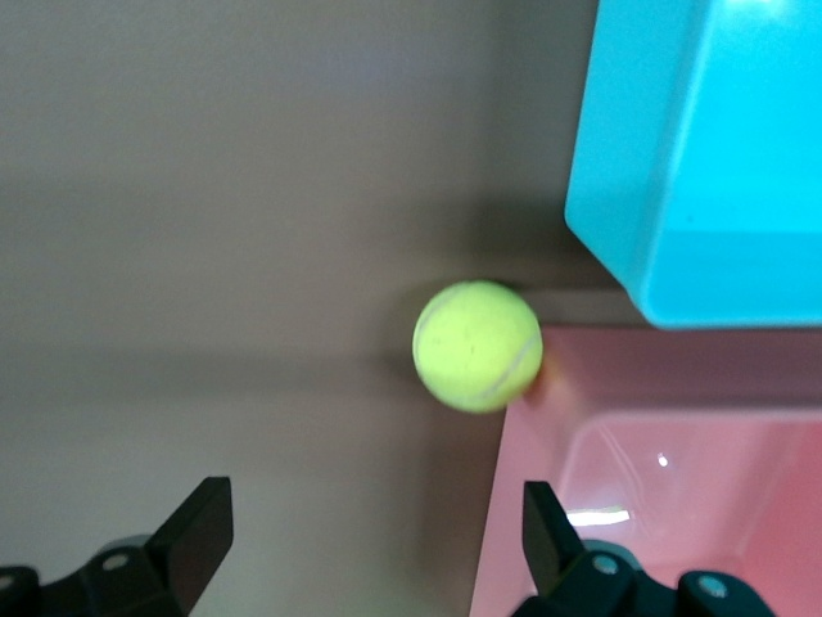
As the camera sees it, how much left or right, up or down, and forward or back does the tennis ball near column 478, row 339 need to travel to get to the blue bin near column 695, row 192? (in metres) A rough figure will do.
right 0.13, up 0.08 and forward 0.03
Looking at the picture, would you say the tennis ball is left or right of the pink bin near column 674, row 442?
left
In screen terms, is the pink bin near column 674, row 442 up or down from the tennis ball?
down
Does the tennis ball have a width below 0.1m? Write 1 for yes and 0 for no.
1
